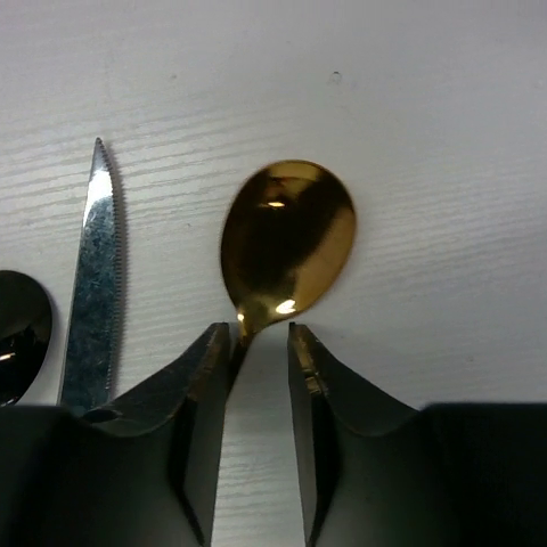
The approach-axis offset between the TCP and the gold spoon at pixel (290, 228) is 0.021 m.
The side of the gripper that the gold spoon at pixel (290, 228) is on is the right.
